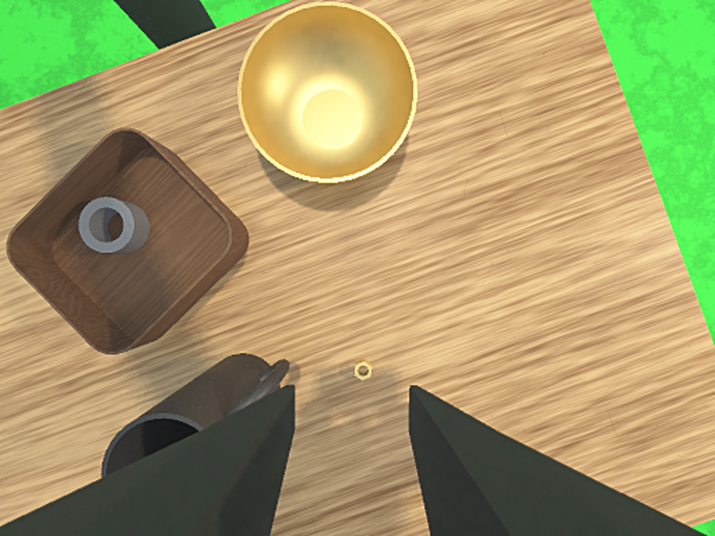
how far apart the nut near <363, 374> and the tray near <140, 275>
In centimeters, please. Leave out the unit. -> 23.8
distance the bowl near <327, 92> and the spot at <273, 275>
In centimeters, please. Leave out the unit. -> 18.5
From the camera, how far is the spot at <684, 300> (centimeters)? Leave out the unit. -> 27.8
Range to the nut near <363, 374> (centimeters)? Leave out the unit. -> 27.6
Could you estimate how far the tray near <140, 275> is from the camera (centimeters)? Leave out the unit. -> 27.8
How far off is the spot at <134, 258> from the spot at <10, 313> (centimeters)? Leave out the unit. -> 13.8
